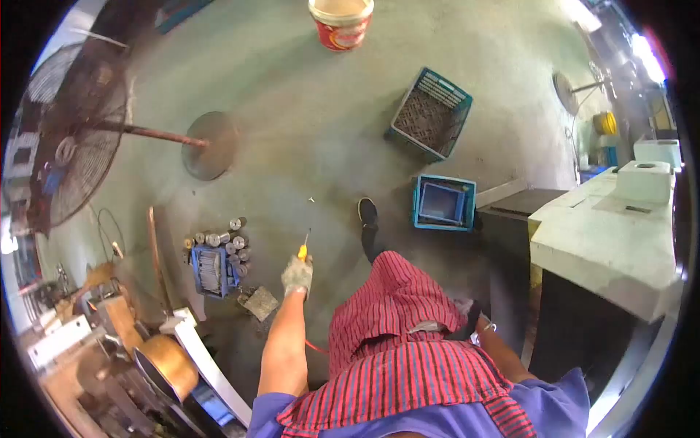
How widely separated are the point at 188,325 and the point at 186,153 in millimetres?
1084

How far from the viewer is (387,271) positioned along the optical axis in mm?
694

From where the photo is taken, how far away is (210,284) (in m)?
1.123

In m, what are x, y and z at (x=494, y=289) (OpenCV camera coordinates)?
(0.799, 0.358, 0.978)

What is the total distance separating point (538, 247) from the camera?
355 mm

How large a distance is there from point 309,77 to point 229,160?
2.103 ft

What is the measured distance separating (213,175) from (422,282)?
48.14 inches

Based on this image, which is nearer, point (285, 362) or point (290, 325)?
point (285, 362)

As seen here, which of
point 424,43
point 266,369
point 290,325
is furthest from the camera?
point 424,43

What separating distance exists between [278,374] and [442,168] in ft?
4.124

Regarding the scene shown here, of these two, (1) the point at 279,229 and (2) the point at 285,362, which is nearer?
(2) the point at 285,362

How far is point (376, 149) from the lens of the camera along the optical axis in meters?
1.173

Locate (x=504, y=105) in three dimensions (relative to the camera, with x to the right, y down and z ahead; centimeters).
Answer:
(109.2, -79.9, 109.5)

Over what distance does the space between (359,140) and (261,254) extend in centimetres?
81.7

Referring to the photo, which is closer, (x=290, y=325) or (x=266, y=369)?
(x=266, y=369)

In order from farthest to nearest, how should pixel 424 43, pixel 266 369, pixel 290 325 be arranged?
pixel 424 43 > pixel 290 325 > pixel 266 369

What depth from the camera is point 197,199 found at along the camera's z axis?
1.195 metres

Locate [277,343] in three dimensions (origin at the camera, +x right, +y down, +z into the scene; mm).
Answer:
(-117, 210, 342)

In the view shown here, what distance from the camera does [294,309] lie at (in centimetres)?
44.2

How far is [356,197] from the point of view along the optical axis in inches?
46.07

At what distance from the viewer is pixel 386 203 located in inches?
46.20

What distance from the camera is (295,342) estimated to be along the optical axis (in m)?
0.367

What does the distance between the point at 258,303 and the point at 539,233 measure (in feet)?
4.491
